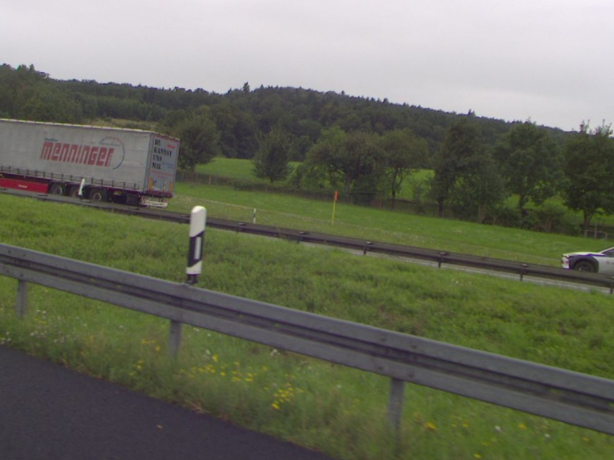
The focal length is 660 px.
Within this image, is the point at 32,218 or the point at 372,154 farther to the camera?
the point at 372,154

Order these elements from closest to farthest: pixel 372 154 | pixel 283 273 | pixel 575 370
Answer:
pixel 575 370
pixel 283 273
pixel 372 154

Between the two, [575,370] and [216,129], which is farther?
[216,129]

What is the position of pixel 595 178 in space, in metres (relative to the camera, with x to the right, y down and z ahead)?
(30.23, -5.29, 71.24)

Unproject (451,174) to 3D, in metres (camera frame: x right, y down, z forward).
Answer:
(14.22, -5.37, 66.32)

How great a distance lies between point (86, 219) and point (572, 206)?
70.6m

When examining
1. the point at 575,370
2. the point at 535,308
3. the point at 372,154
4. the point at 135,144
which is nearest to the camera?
the point at 575,370

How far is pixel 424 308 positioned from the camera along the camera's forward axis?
9307 mm

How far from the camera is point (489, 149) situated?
7322 centimetres

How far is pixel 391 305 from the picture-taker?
30.8ft

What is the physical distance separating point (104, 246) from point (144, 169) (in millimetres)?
21430

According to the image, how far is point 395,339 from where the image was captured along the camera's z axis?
8.59 m

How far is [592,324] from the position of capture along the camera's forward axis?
8.89 m

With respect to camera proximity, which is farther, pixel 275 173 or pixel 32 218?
pixel 275 173

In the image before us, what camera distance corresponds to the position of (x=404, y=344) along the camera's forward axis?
837cm

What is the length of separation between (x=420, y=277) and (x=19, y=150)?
30.0 m

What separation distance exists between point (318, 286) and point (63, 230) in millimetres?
5498

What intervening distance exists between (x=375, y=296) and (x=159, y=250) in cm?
396

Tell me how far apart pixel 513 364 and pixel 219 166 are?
2840 inches

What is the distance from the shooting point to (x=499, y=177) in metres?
64.9

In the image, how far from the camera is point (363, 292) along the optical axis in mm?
9653

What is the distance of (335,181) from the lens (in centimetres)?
7060

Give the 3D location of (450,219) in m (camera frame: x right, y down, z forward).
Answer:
(12.58, -0.92, 59.36)
